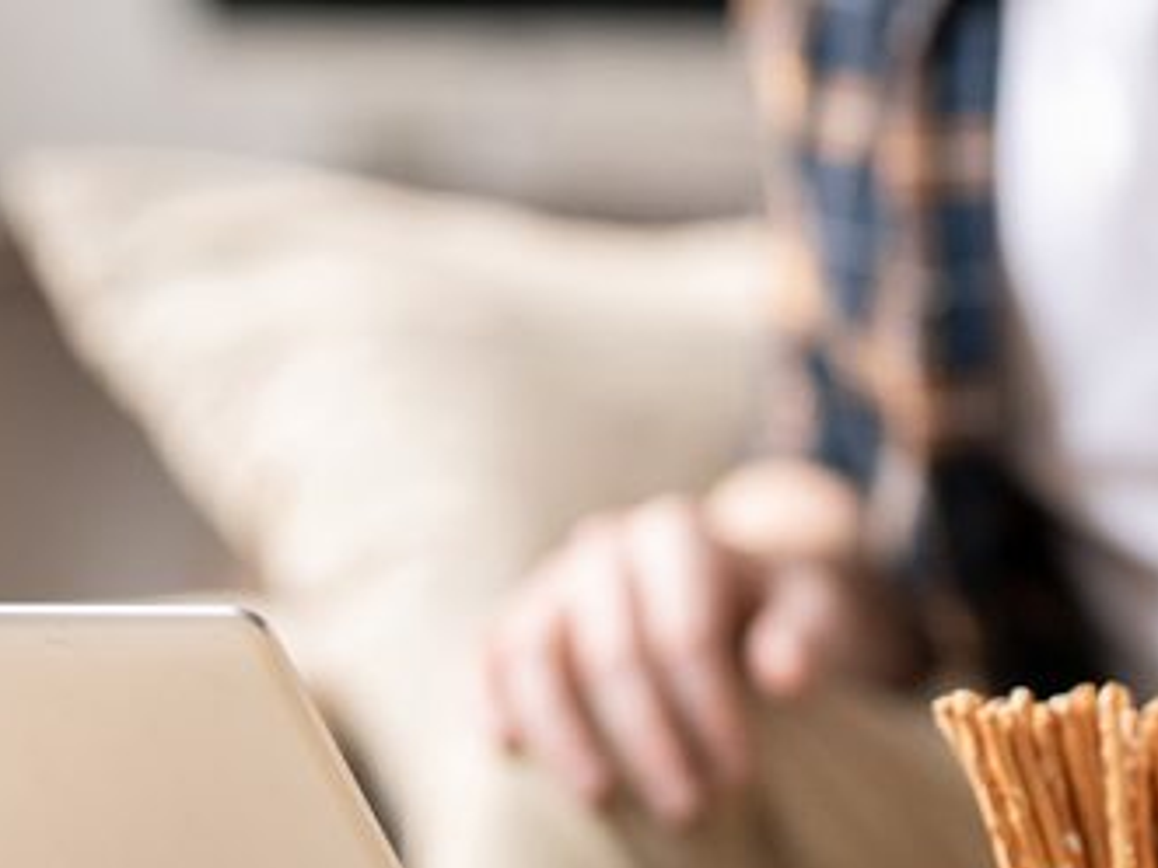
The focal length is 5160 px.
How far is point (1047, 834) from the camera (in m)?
1.35
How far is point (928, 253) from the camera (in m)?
2.29
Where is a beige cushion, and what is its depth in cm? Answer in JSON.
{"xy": [393, 390], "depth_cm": 252.5}
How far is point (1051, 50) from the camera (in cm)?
225.4
